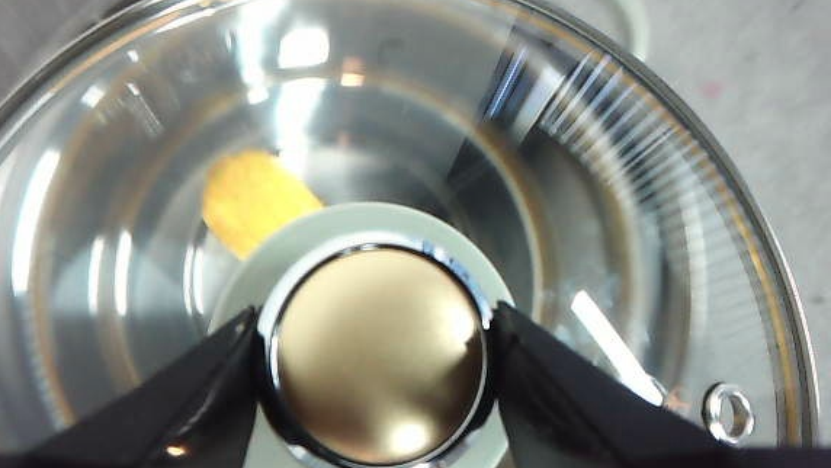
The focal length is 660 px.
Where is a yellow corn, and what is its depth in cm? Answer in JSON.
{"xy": [253, 199], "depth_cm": 27.7}
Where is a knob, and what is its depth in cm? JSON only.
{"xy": [377, 355], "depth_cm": 11.3}
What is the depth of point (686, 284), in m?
0.25
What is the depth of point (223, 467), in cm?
10.0
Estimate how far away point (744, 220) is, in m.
0.18
